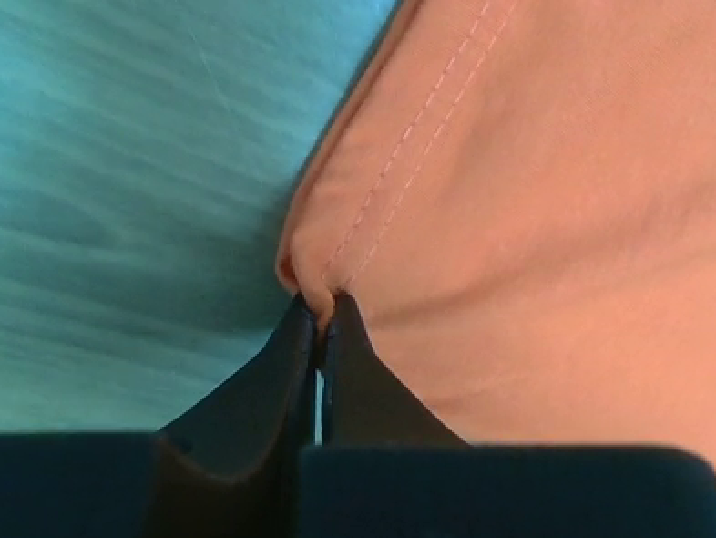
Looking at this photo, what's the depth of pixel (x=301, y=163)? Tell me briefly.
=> From the lens, pixel (x=301, y=163) is about 13.9 cm away.
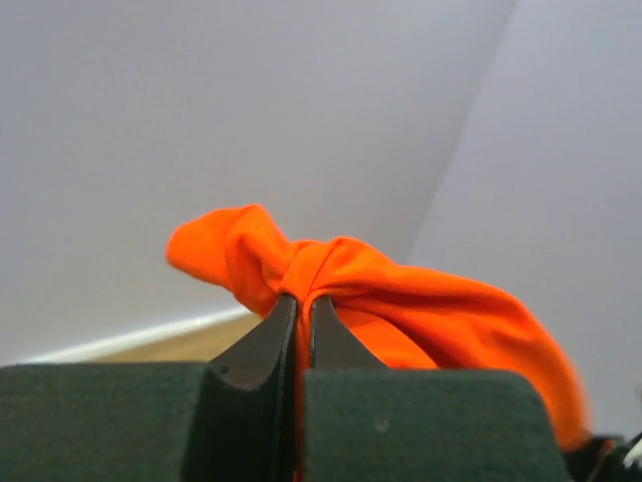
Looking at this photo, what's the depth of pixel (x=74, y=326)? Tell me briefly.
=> From the lens, pixel (x=74, y=326) is about 62.2 cm away.
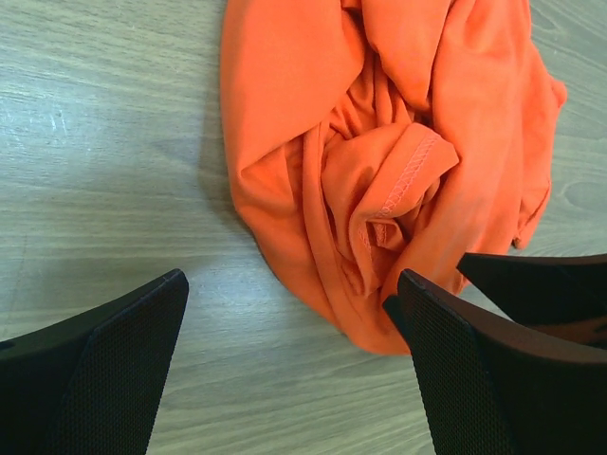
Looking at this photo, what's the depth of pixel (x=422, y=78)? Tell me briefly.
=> From the lens, pixel (x=422, y=78) is about 19.7 cm away.
